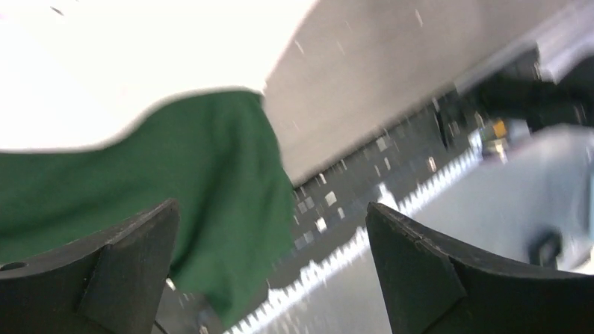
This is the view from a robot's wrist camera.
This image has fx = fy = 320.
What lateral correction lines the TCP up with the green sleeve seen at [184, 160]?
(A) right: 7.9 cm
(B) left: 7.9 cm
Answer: B
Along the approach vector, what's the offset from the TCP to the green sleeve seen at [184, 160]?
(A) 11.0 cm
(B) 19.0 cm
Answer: A
